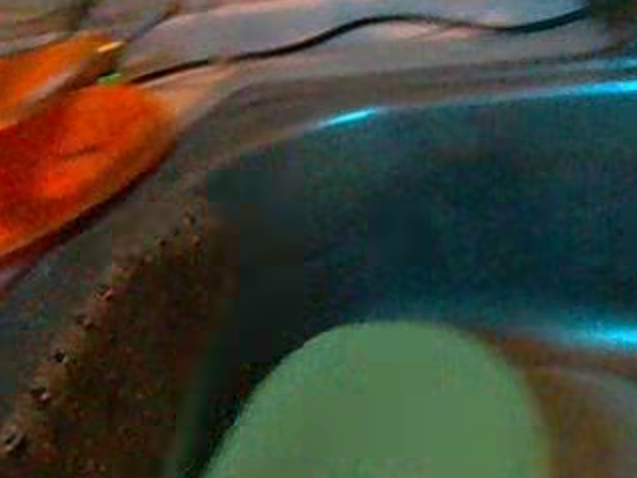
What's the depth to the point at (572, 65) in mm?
about 407 millimetres

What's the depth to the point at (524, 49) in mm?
about 441 millimetres

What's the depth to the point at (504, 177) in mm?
about 438 millimetres

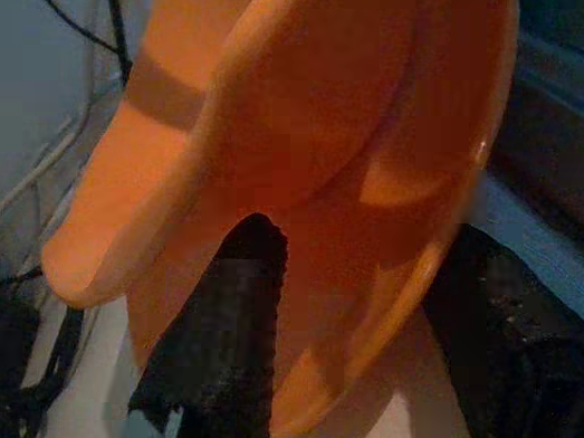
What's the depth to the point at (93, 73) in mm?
about 358 millimetres

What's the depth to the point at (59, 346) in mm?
about 291 millimetres

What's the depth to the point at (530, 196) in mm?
about 85 millimetres

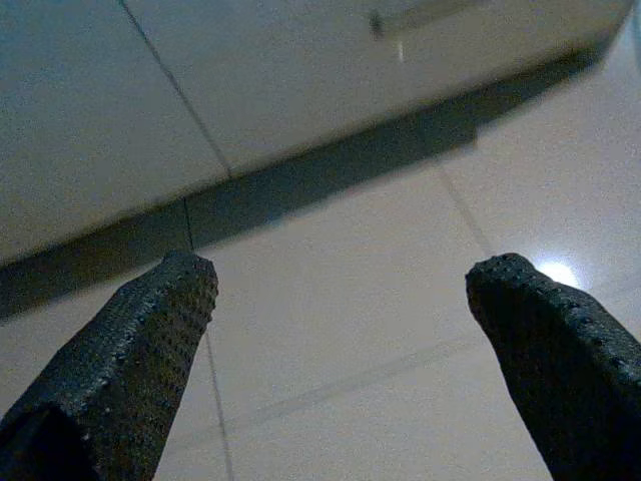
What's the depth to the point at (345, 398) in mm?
about 684 millimetres

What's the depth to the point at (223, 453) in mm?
about 687 millimetres

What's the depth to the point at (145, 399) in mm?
about 67 millimetres

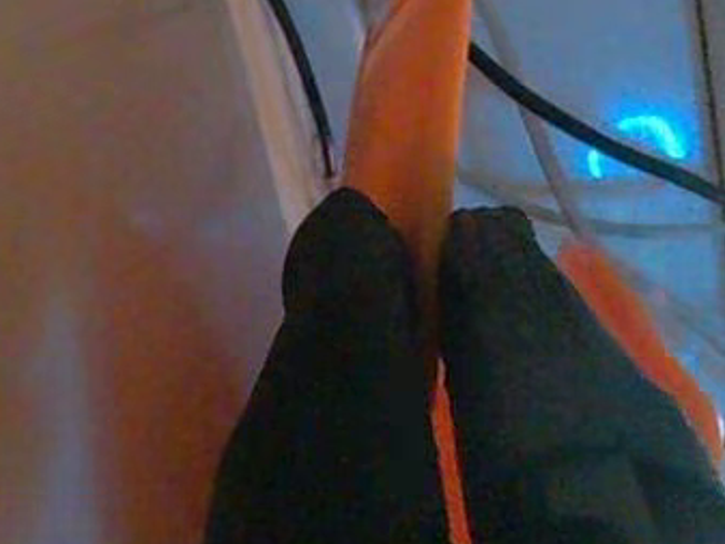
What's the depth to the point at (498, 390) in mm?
about 69 millimetres

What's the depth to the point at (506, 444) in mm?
about 65 millimetres

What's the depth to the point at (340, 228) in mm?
about 86 millimetres

